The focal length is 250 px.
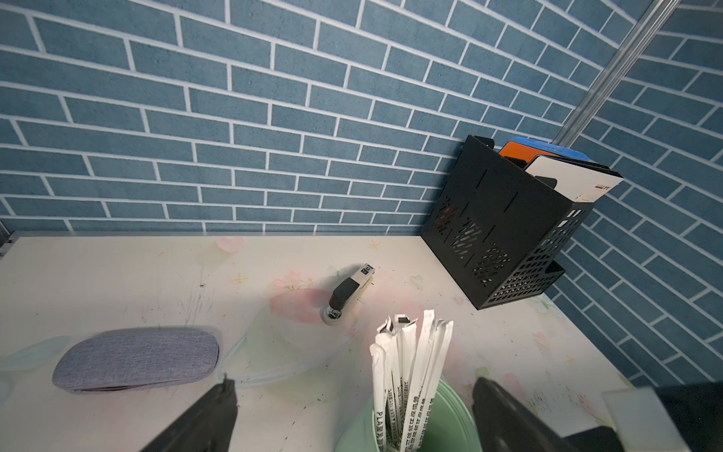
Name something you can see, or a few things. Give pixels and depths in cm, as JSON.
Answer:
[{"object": "cup", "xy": [458, 415], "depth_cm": 23.3}, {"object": "stapler", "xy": [348, 292], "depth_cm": 43.4}, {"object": "grey case", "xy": [137, 359], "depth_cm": 30.8}]

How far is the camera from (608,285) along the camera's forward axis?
2.005ft

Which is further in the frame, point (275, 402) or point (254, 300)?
point (254, 300)

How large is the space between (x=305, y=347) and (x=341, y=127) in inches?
14.85

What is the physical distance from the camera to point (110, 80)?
0.352 meters

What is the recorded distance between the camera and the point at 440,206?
643 millimetres

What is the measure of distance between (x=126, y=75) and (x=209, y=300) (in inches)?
12.77

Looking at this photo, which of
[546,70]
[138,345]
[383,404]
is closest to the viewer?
[383,404]

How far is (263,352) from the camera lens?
1.256 ft

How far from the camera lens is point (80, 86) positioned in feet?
1.138

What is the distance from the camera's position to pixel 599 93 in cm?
60.0

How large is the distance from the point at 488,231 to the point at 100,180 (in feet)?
2.352

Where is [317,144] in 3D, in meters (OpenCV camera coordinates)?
(-0.070, -0.178, 0.495)

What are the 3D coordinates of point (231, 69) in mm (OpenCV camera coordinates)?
(-184, -244, 383)

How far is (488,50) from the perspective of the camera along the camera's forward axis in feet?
1.578

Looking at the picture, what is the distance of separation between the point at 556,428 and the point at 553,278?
327 millimetres

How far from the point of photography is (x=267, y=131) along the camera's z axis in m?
0.453

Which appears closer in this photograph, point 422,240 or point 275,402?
point 275,402
